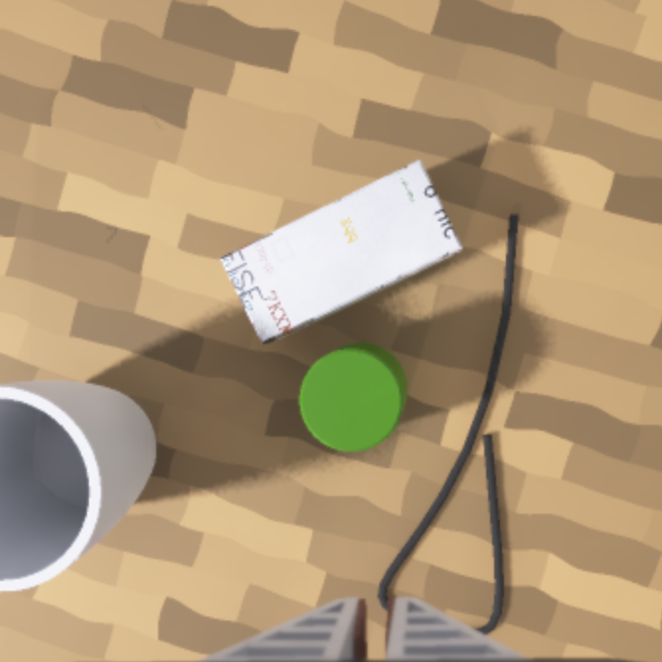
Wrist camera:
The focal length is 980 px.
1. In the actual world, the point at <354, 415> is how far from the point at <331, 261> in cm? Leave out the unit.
4.8
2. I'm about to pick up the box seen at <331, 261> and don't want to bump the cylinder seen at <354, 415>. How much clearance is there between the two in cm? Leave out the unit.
1.2
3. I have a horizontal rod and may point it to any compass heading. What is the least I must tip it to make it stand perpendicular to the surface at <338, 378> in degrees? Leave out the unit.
90
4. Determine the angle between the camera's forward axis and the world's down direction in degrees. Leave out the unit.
7
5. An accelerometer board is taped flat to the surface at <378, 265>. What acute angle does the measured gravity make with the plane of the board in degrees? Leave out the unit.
90
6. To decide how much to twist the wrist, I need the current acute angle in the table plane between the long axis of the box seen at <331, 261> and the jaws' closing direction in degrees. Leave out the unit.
25
